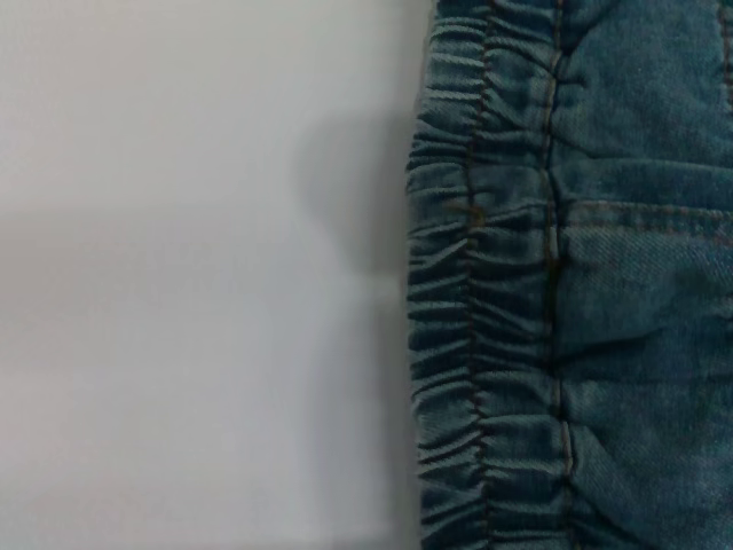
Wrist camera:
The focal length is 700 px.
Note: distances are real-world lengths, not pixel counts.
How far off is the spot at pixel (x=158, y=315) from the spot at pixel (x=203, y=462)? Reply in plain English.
Straight-line distance, the spot at pixel (x=203, y=462) to the spot at pixel (x=158, y=315): 52 millimetres.
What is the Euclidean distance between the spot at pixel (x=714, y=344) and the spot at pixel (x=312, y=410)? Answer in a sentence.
The estimated distance from the spot at pixel (x=312, y=410) to the spot at pixel (x=714, y=344) is 134 millimetres.
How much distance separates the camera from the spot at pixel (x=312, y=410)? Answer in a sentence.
The spot at pixel (x=312, y=410) has a depth from the camera of 234 millimetres.
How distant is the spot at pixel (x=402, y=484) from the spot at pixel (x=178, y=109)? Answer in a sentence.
The estimated distance from the spot at pixel (x=402, y=484) to the spot at pixel (x=178, y=109) is 155 millimetres.
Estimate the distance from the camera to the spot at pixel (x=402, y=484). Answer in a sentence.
The estimated depth of the spot at pixel (x=402, y=484) from the camera is 230 millimetres.
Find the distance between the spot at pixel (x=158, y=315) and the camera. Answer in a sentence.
The picture puts the spot at pixel (x=158, y=315) at a depth of 241 millimetres.
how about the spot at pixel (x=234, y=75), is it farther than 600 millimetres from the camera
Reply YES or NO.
NO
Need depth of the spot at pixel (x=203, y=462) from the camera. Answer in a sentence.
From where the picture was taken, the spot at pixel (x=203, y=462) is about 230 millimetres away.
